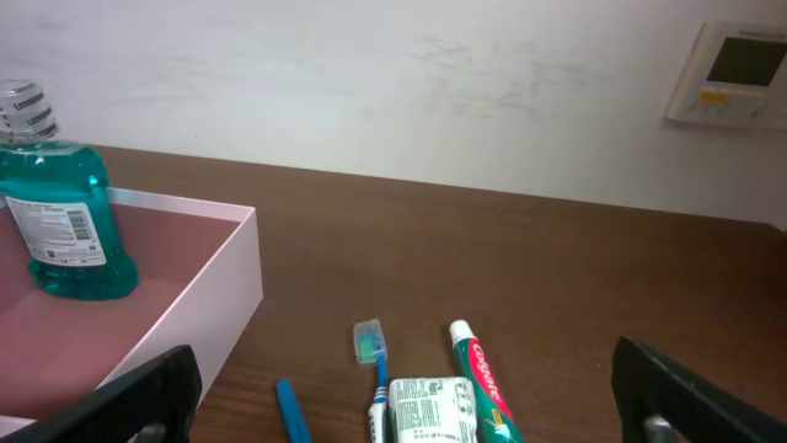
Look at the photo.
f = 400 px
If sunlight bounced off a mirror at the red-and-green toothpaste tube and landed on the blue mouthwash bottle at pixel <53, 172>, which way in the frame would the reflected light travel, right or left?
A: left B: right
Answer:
A: left
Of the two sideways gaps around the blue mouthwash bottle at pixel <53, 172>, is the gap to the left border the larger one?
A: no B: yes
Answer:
A: no
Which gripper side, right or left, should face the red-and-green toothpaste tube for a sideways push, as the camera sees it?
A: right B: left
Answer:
A: right
